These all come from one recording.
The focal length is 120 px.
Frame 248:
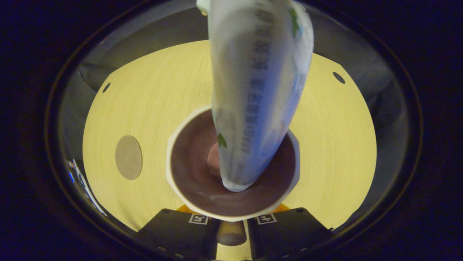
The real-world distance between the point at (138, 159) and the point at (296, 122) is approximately 28.1cm.
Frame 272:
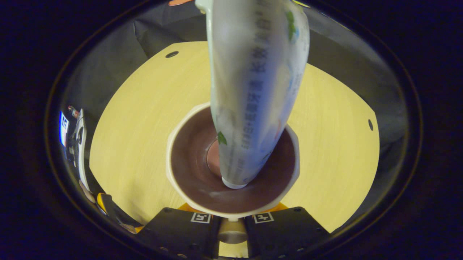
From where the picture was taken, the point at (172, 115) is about 18.8cm away.
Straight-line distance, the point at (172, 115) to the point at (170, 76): 13.2cm.
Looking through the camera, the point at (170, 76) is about 22.0cm away.
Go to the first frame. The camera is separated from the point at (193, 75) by 18.8cm.
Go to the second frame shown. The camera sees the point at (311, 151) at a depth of 15.6cm.
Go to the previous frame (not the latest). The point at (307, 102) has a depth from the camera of 17.6cm.
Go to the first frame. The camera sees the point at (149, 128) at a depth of 16.2cm.
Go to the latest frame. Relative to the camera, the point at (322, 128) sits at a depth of 16.7cm.
